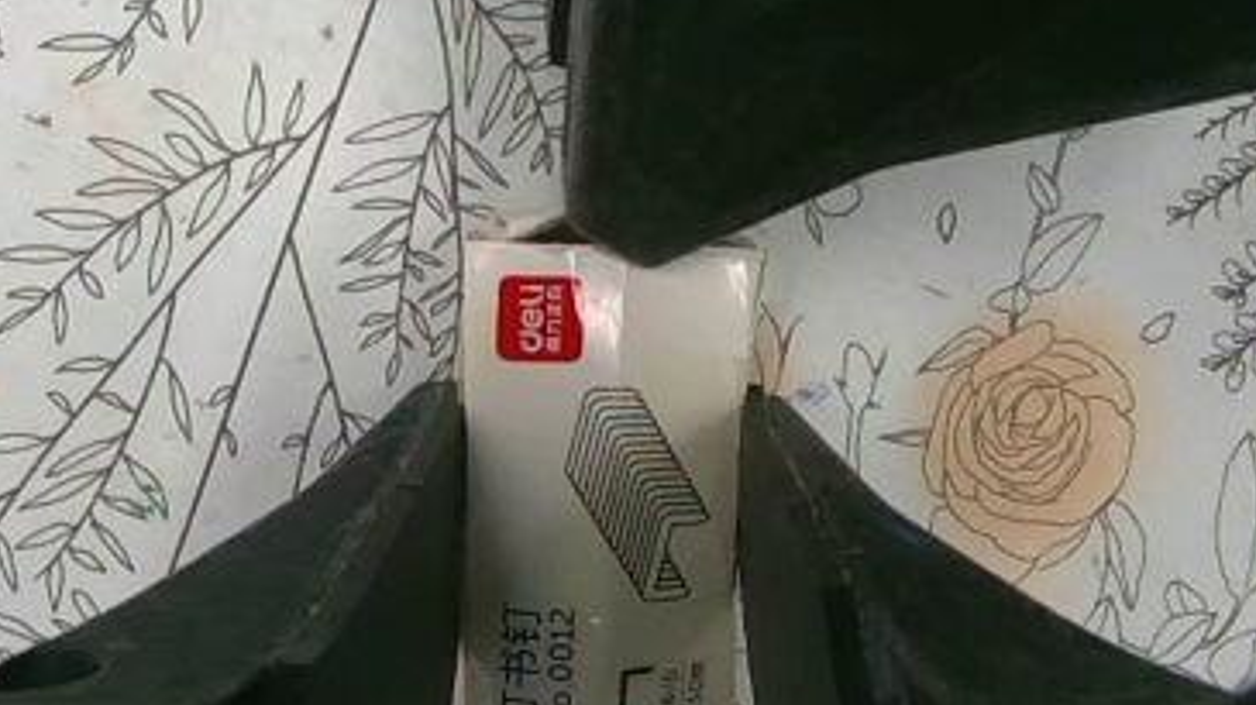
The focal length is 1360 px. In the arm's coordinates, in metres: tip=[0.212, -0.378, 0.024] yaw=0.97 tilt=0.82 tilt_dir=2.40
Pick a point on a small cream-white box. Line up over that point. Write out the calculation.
Small cream-white box: at (610, 503)
Spot straight below the gripper: (604, 419)
Error right in the picture: about -0.002 m
Error up in the picture: about -0.006 m
Picture right, in the arm's axes = (cos(yaw), sin(yaw)) = (cos(0.97), sin(0.97)) = (0.565, 0.825)
Picture up, in the arm's axes = (-sin(yaw), cos(yaw)) = (-0.825, 0.565)
Move = error right * picture right + error up * picture up = -0.002 * (0.565, 0.825) + (-0.006) * (-0.825, 0.565) = (0.004, -0.005) m
Goal = tip + move = (0.212, -0.378) + (0.004, -0.005) = (0.216, -0.383) m
Length of the move = sqrt(0.004^2 + (-0.005)^2) = 0.006 m
Lined up already (within 0.02 m)? 0.006 < 0.02, so yes
